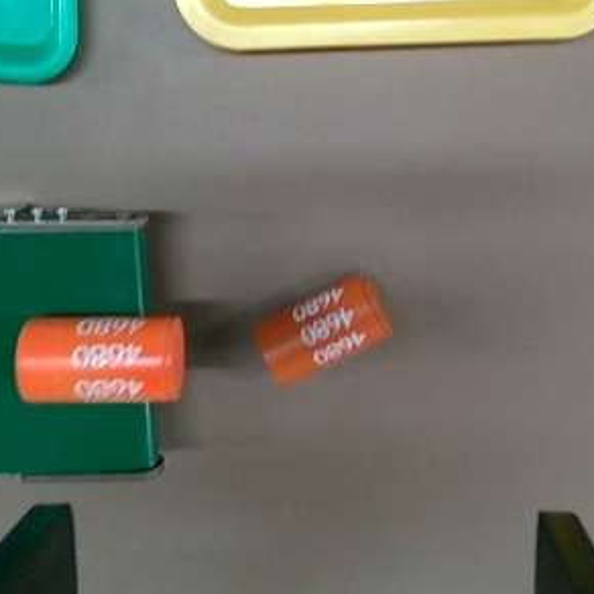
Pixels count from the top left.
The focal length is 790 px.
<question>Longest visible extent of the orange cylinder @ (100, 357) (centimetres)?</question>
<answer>8.9 cm</answer>
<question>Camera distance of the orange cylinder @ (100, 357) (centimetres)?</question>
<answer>42.6 cm</answer>
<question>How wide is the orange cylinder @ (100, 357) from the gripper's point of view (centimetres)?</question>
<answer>4.7 cm</answer>
